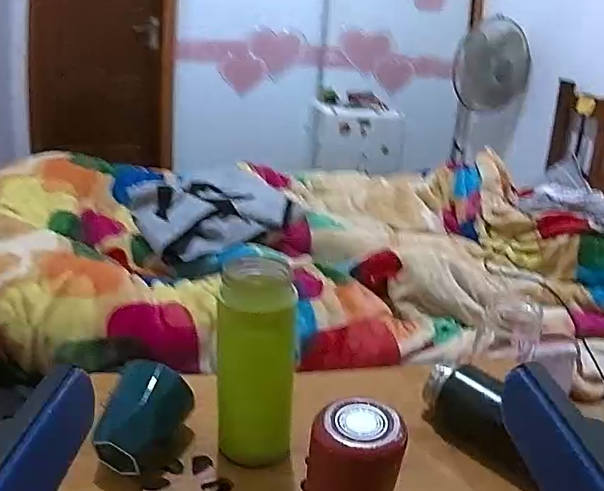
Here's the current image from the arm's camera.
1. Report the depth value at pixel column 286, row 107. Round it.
I'd say 92 inches.
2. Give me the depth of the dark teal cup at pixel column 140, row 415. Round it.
I'd estimate 15 inches.
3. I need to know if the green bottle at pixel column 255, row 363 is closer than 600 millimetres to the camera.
Yes.
